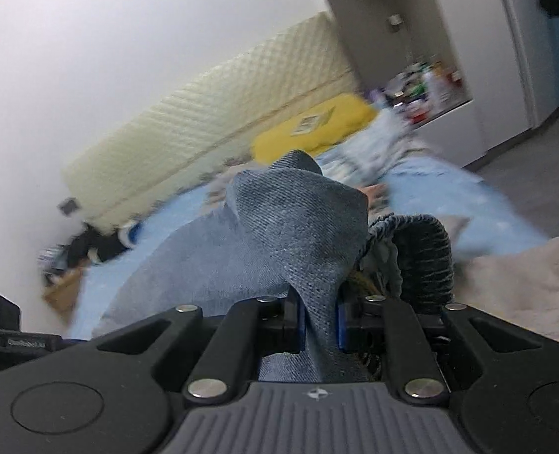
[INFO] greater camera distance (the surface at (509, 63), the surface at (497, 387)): the surface at (509, 63)
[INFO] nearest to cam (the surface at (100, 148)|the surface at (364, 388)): the surface at (364, 388)
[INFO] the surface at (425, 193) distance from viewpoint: 0.93m
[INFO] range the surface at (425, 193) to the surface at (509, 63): 1.09m
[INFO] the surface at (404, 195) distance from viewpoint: 0.97m
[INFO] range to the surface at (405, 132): 1.23m
